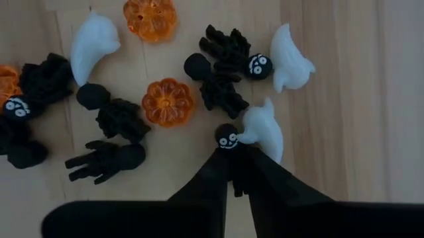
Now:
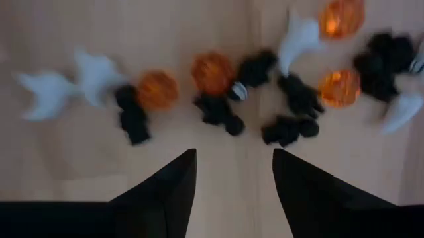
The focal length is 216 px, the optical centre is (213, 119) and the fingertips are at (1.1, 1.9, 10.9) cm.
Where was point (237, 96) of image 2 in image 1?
[13, 114]
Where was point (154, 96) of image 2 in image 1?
out of view
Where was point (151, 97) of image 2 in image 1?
out of view
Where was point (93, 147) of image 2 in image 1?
out of view
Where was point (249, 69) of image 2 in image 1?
[25, 76]
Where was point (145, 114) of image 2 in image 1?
out of view
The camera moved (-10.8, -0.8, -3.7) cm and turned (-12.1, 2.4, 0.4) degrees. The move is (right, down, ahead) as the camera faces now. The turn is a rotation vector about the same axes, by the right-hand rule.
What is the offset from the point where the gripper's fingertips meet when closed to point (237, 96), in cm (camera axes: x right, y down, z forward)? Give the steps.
Same point in image 1: (13, 114)
Lens distortion: small
Corrected for the turn = (13, 114) rotated by (12.1, -2.4, -0.4) degrees = (-11, 68)
Disparity in x = -11 - 237 = -248 px
Pixels from centre = -11 - 213 = -224 px
Depth = (focal length * move right - pixels from centre * move ahead) / disparity = (216 * (-10.8) - (-224) * (-3.7)) / (-248) = (-2332.8 - 828.8) / (-248) = -3161.6 / (-248) = 12.7 cm
Right of the camera = (x - centre x) * depth / focal length = (237 - 213) * 12.7 / 216 = 1.4 cm
Down from the camera = (y - centre y) * depth / focal length = (96 - 119) * 12.7 / 216 = -1.4 cm
Offset = (right, down, depth) - fingertips = (1.4, -1.4, 12.7) - (1.1, 1.9, 10.9) = (0.3, -3.3, 1.8) cm
Would the fingertips close on that exact spot? no
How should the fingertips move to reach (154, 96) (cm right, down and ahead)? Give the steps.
Same point in image 1: out of view, so can't triangulate
Estimated depth: about 11.9 cm
Right of the camera = (x - centre x) * depth / focal length = (154 - 213) * 11.9 / 216 = -3.3 cm
Down from the camera = (y - centre y) * depth / focal length = (96 - 119) * 11.9 / 216 = -1.3 cm
Offset = (right, down, depth) - fingertips = (-3.3, -1.3, 11.9) - (1.1, 1.9, 10.9) = (-4.4, -3.2, 1.0) cm
Would the fingertips close on that exact spot? no
